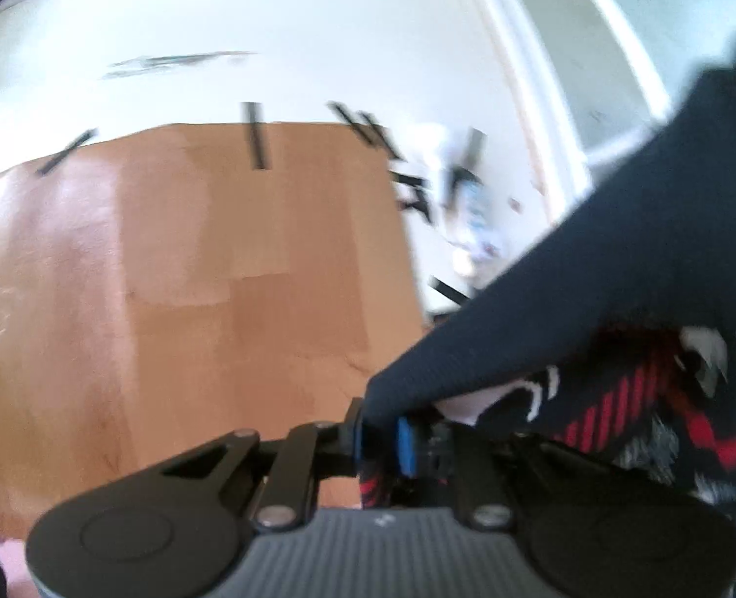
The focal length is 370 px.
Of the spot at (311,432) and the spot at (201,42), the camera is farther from the spot at (201,42).
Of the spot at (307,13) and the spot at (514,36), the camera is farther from the spot at (514,36).
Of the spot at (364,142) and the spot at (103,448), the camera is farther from the spot at (364,142).
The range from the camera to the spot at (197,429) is 40.4 cm.
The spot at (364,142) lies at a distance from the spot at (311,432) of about 51.8 cm.
